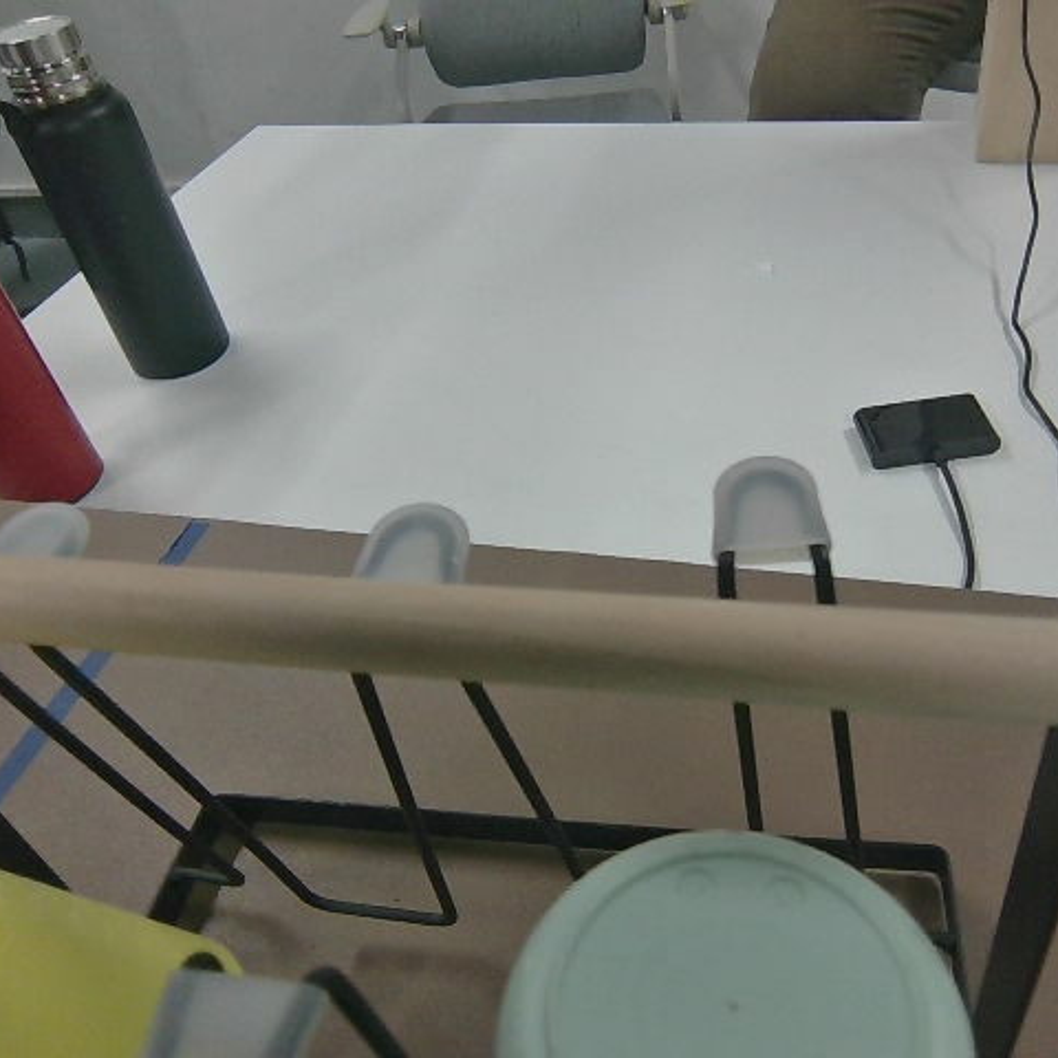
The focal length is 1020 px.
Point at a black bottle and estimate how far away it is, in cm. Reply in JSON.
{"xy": [73, 126], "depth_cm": 61.1}
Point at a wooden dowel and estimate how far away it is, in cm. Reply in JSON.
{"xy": [858, 660], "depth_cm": 13.3}
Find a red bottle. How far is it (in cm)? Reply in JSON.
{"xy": [12, 419], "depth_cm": 58.8}
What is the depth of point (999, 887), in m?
0.293
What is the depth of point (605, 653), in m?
0.141
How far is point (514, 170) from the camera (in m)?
0.944
